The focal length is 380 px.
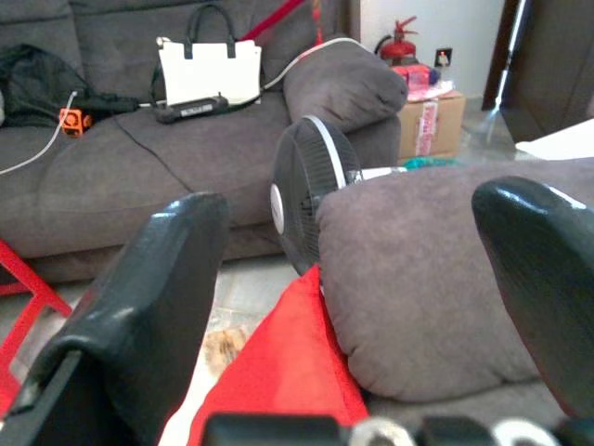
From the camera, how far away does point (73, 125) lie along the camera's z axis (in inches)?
45.20

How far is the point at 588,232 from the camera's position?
66mm

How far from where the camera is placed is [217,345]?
995 millimetres

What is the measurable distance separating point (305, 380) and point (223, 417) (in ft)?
1.253

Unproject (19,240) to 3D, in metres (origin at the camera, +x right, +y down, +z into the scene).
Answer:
(-0.710, 0.061, 0.966)

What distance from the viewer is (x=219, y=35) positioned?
1210 mm

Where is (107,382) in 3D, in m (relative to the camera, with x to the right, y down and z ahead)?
(-0.029, 0.026, 0.058)

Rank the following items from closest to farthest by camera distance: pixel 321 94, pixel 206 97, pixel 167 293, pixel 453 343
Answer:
pixel 167 293 → pixel 453 343 → pixel 321 94 → pixel 206 97

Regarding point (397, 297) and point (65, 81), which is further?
point (65, 81)

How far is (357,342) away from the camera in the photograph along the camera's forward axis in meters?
0.394

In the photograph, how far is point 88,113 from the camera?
3.879 feet

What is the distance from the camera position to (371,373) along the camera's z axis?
0.389 m

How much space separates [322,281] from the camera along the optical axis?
468 mm

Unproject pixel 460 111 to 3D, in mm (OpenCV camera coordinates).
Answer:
(505, -319, 1146)

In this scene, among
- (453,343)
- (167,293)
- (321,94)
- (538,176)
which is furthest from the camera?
(321,94)

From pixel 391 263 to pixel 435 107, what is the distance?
2.841ft

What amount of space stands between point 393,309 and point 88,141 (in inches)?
39.08

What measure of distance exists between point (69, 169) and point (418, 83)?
100.3 cm

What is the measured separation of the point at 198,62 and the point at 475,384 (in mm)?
1083

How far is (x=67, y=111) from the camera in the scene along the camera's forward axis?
113.9 cm

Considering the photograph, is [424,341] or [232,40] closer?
[424,341]

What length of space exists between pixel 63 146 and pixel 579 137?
141.6cm

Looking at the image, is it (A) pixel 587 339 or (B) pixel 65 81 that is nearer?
(A) pixel 587 339
